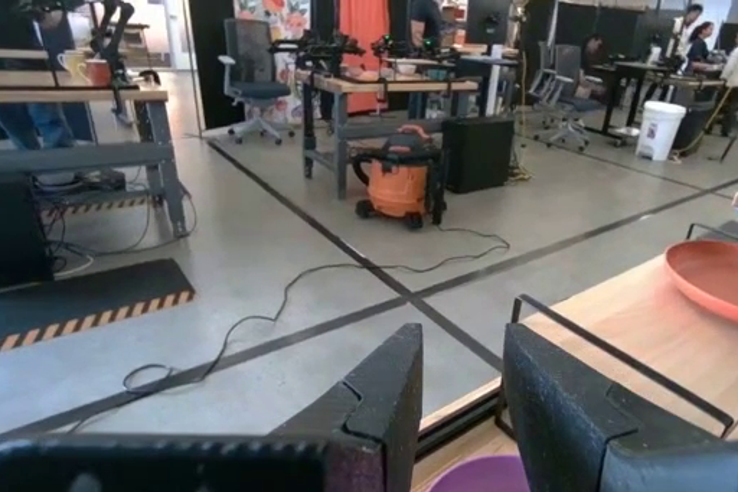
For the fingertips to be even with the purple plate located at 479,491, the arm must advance 25.6 cm.
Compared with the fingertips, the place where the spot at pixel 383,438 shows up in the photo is lower.
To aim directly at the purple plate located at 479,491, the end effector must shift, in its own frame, down.
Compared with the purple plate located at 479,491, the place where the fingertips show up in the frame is higher.
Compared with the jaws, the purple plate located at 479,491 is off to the right.
